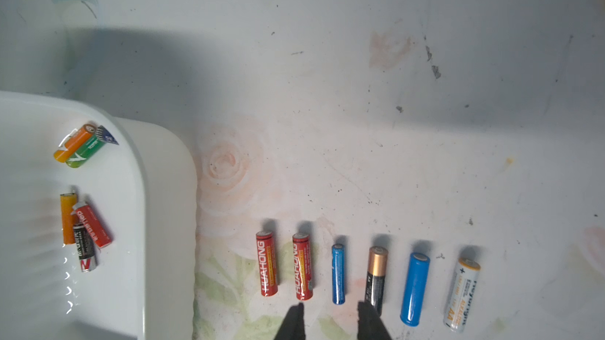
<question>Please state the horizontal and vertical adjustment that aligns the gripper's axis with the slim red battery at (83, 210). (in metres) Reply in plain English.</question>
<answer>It's 0.216 meters to the left and 0.040 meters down in the gripper's frame.</answer>
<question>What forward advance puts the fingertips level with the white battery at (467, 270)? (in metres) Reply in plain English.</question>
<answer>0.061 meters.</answer>
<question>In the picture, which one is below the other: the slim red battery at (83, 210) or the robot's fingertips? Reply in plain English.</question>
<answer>The robot's fingertips appear below the slim red battery at (83, 210) in the picture.</answer>
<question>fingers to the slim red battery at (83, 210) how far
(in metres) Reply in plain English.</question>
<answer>It measures 0.250 meters.</answer>
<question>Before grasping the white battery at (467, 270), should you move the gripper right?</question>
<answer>Yes.</answer>
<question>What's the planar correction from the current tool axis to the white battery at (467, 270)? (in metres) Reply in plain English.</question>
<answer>Aligning the claw with the white battery at (467, 270) in gripper coordinates takes 0.098 meters to the right and 0.044 meters down.</answer>
